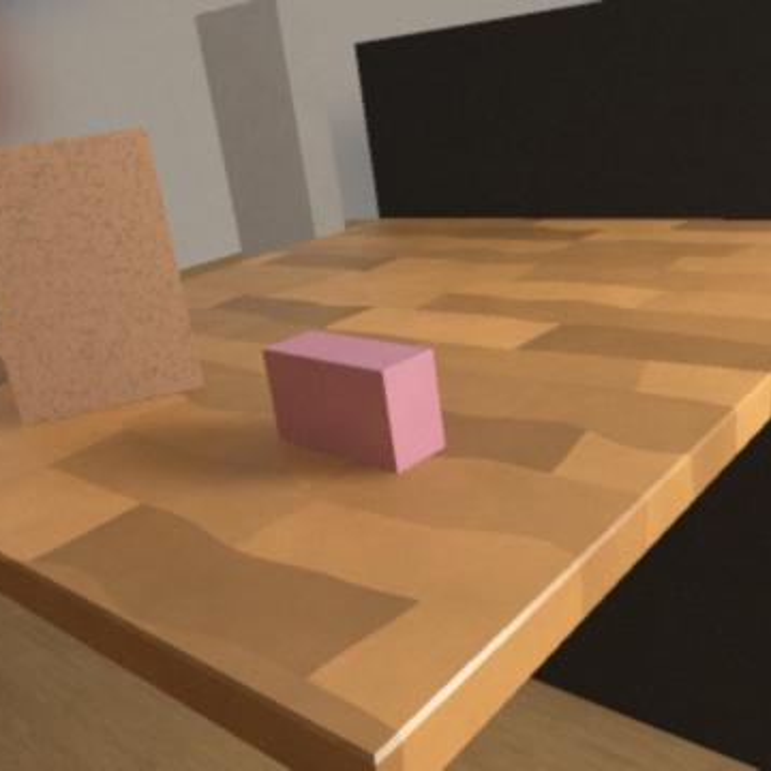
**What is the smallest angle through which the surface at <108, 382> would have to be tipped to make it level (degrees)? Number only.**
90

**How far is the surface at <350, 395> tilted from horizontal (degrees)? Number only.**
90

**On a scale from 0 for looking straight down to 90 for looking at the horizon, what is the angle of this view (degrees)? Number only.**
70

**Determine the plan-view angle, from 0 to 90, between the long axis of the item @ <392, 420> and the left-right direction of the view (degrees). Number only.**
45

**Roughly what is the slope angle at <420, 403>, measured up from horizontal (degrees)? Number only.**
90

